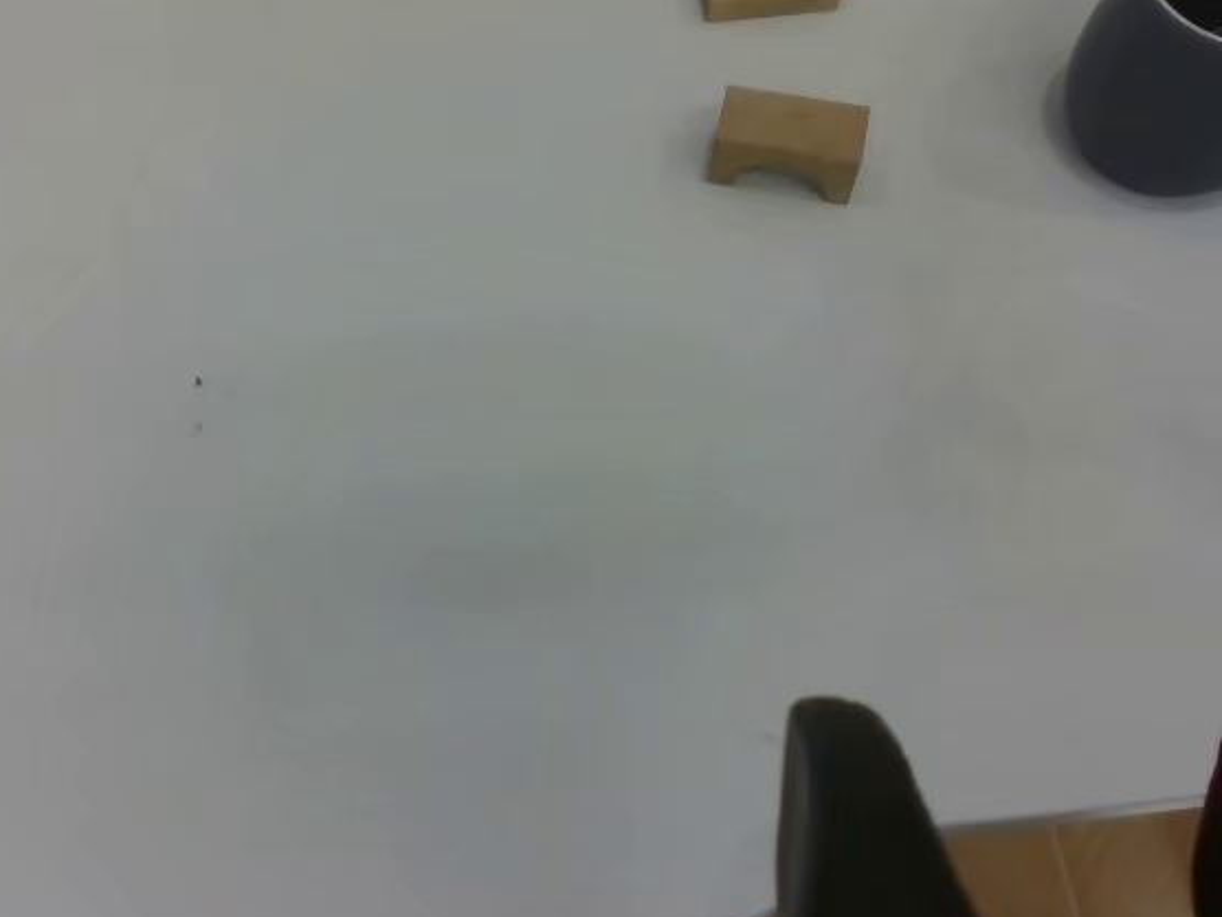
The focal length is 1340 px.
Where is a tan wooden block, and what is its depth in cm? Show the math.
Pixel: (779, 133)
Opposite edges: (716, 132), (859, 156)
Size in the image = √((859 − 716)² + (156 − 132)²) = 145 px
Real size ≈ 6.0 cm
Depth = focal length × real size ÷ size in the image = 1340 × 6.0 ÷ 145 = 55.4 cm
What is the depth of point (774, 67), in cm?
62.6
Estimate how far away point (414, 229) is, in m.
0.589
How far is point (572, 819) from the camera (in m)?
0.470
